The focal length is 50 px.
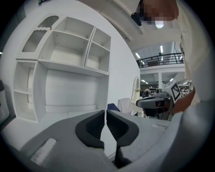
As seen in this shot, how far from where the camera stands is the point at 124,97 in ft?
4.059

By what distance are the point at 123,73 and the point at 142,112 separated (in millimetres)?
1090

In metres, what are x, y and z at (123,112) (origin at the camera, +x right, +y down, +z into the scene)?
(0.352, 0.578, 0.988)

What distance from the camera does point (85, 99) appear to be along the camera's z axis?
2.174 feet

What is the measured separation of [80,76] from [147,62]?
503.7cm

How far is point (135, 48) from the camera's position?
3685 millimetres

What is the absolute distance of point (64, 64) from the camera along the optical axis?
1.045ft

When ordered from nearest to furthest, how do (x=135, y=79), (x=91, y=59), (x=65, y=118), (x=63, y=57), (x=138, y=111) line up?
(x=65, y=118) → (x=63, y=57) → (x=91, y=59) → (x=138, y=111) → (x=135, y=79)

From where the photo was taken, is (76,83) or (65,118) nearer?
(65,118)

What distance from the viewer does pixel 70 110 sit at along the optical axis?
1.700 feet

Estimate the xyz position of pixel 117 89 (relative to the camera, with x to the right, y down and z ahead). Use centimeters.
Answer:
(22.4, 7.7, 105.0)

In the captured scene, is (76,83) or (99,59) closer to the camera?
(76,83)

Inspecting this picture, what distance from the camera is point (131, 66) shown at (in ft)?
4.881

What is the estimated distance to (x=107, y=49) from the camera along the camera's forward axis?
565mm

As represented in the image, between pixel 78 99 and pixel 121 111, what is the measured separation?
852 mm

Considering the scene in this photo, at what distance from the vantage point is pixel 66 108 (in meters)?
0.488

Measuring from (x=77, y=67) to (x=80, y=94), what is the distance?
0.366 meters

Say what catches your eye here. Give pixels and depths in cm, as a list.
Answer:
- white shelves (74, 50): 52.8 cm
